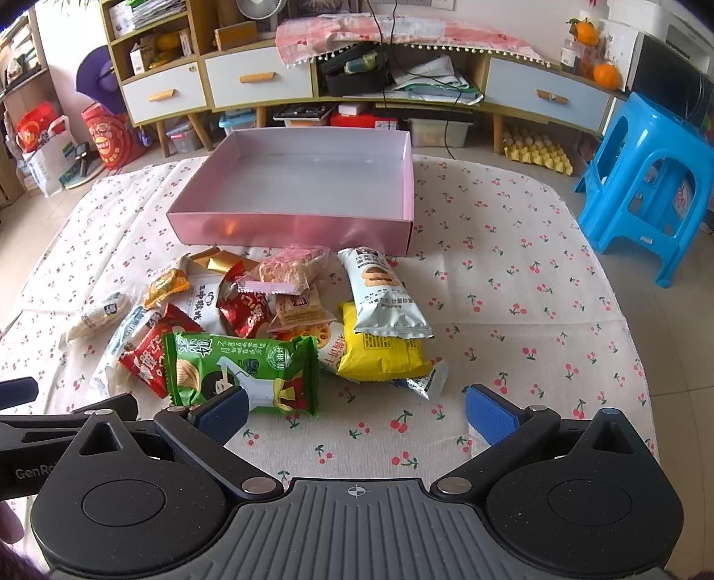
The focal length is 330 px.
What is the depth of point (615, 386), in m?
0.222
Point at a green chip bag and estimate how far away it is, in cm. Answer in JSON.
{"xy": [279, 375], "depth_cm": 19.6}
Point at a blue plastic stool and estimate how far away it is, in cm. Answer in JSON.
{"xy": [618, 159], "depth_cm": 60.8}
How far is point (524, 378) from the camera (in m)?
0.238
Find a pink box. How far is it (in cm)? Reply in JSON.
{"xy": [338, 188], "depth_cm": 38.2}
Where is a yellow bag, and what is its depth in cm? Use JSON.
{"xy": [373, 357], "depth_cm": 20.9}
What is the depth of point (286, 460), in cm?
20.6
